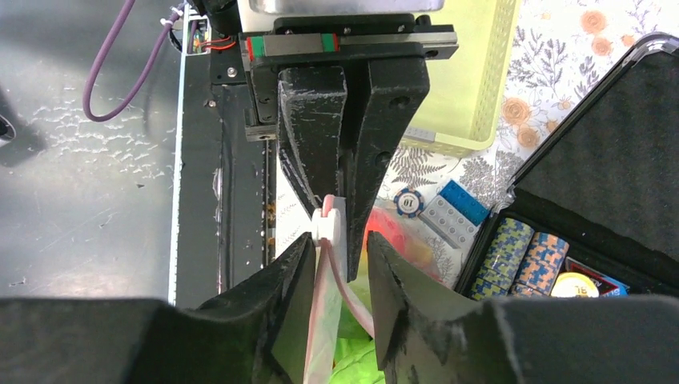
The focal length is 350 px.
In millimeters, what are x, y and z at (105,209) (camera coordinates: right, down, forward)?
(-336, 19, 485)

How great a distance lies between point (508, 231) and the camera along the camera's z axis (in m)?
0.412

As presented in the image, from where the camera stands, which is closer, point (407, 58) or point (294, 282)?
point (294, 282)

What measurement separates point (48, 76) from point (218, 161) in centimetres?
30.9

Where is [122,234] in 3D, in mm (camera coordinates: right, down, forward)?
(-306, 53, 478)

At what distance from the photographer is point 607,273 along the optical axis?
1.372 feet

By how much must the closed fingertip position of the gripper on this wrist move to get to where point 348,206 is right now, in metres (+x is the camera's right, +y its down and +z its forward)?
(0.004, -0.014, 0.014)

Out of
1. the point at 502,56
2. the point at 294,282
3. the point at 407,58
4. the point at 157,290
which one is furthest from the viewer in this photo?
the point at 157,290

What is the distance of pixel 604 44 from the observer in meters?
0.490

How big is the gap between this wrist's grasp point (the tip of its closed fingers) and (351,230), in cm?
2.0

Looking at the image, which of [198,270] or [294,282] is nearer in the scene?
[294,282]

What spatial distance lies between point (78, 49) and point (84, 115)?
112 millimetres

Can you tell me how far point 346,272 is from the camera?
0.585 feet

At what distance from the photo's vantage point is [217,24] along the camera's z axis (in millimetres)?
477

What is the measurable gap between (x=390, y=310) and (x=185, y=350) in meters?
0.059

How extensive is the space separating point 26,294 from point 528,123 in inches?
28.78

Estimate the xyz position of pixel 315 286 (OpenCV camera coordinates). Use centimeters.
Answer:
(-1.2, 3.8, 14.7)

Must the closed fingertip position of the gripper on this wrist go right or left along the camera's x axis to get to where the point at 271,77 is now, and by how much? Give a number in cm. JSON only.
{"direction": "left", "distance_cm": 2.4}

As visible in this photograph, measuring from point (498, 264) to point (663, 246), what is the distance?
0.187 meters

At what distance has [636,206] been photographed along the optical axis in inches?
14.71

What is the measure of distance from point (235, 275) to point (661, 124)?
48.8cm

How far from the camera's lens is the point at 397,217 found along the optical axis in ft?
1.520

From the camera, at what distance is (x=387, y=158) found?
0.150 m

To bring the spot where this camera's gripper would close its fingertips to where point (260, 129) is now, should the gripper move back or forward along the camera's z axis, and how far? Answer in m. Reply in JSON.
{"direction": "forward", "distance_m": 0.042}

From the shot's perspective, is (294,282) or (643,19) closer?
(294,282)

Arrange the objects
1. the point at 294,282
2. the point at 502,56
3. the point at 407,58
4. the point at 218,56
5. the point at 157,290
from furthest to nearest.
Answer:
1. the point at 218,56
2. the point at 157,290
3. the point at 502,56
4. the point at 407,58
5. the point at 294,282

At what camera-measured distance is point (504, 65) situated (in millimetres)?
404
